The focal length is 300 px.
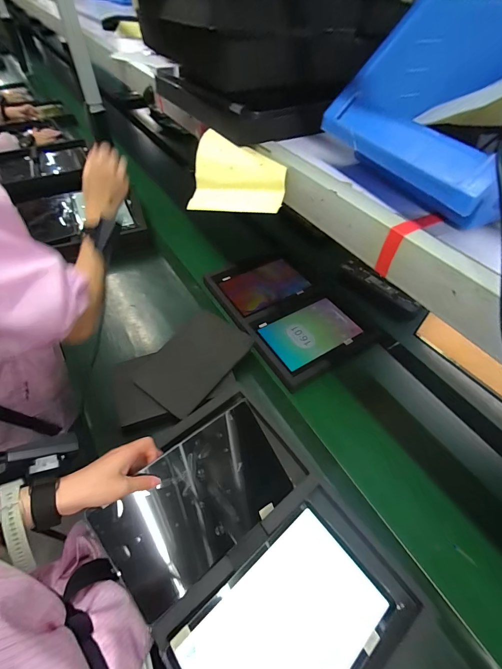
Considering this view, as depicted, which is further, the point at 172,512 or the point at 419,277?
the point at 172,512

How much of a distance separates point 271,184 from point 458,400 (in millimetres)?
687

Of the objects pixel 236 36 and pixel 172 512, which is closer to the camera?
pixel 236 36

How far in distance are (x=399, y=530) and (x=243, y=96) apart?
71.7 centimetres

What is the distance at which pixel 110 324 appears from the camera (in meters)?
0.787

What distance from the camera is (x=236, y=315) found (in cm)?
79.9

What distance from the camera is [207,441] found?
446 millimetres

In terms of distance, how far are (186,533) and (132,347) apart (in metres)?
0.469

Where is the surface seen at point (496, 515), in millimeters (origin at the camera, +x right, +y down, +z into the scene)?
(517, 382, 641)

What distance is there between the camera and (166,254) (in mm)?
960

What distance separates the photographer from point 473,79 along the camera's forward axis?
34.7 centimetres

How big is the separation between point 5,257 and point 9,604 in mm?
346

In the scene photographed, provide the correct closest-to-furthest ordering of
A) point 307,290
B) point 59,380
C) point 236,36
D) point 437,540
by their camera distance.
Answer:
1. point 236,36
2. point 437,540
3. point 59,380
4. point 307,290

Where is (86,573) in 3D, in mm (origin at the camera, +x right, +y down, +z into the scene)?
(-205, 298, 379)

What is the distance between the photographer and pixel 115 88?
5.818 feet

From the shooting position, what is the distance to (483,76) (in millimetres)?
347

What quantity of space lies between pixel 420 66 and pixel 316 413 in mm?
582

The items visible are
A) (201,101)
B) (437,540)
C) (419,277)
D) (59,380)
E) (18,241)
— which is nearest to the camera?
(419,277)

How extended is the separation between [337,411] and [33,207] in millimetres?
1182

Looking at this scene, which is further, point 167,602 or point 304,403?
point 304,403

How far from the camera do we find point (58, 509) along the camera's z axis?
328mm

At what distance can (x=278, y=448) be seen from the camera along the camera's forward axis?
1.742 feet

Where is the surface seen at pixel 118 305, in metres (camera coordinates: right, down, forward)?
(-0.375, -0.081, 0.858)
